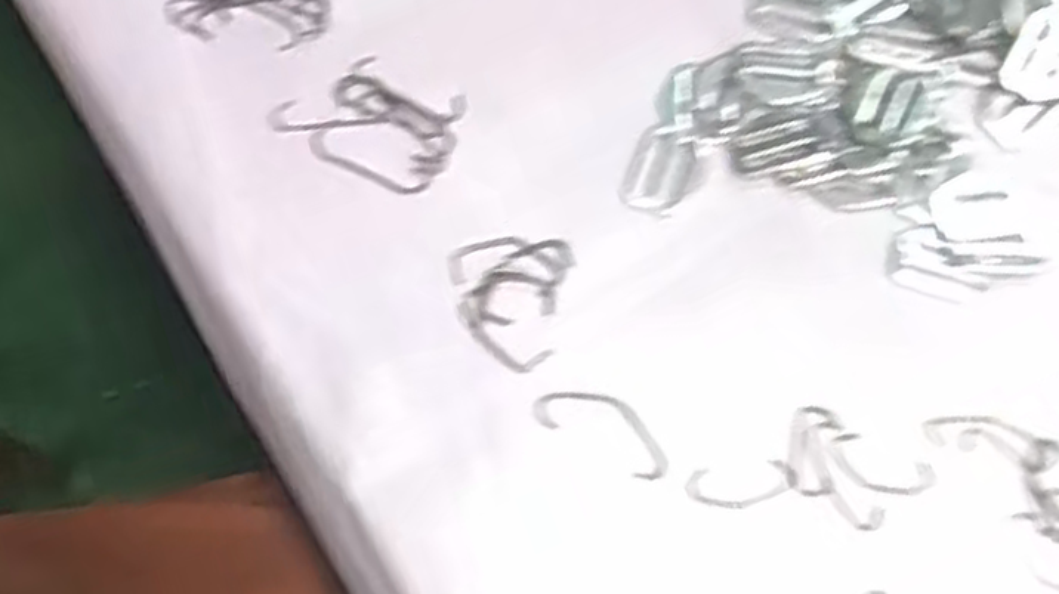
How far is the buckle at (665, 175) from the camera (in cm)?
39.2
